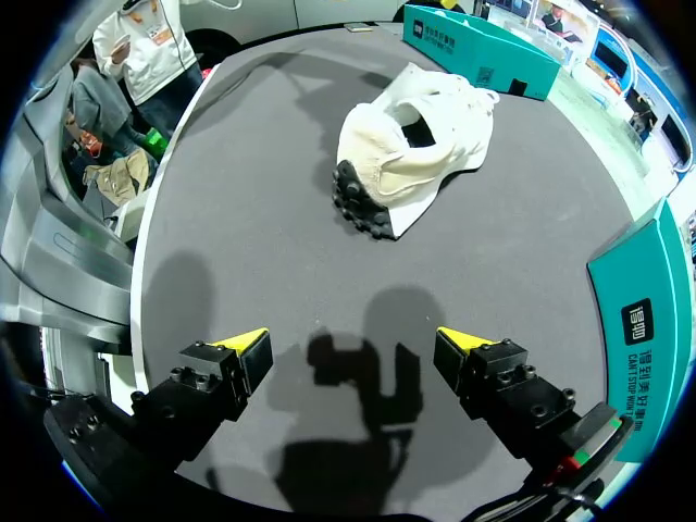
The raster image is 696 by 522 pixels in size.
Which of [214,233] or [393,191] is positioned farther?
[214,233]

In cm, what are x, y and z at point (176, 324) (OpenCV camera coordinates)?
(-20.6, 8.7, 20.1)

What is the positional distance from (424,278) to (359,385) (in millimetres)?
114

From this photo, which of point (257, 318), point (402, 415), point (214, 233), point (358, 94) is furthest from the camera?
point (358, 94)

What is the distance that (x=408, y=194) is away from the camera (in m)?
0.200

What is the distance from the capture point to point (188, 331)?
198 millimetres

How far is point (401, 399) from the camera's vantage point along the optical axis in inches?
6.56

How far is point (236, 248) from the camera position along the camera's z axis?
0.762 ft

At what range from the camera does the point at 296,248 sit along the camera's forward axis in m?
0.228

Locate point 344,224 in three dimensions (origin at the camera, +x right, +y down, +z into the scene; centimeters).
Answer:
(-0.9, -2.6, 23.5)

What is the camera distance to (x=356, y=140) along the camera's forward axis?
0.568ft

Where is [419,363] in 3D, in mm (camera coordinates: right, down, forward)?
(58, 100, 178)

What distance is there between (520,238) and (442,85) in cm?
19.5

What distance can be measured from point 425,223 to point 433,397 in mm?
171

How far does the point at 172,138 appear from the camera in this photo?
36.2 centimetres

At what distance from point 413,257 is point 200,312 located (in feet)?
0.767

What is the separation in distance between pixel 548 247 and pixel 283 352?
32.2cm

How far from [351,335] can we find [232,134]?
0.363m

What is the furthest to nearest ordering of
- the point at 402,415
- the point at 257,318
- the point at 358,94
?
the point at 358,94, the point at 257,318, the point at 402,415

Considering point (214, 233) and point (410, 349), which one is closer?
point (410, 349)

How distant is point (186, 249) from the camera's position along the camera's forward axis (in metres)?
0.238

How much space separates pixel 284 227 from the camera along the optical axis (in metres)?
0.238

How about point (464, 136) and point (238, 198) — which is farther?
point (238, 198)
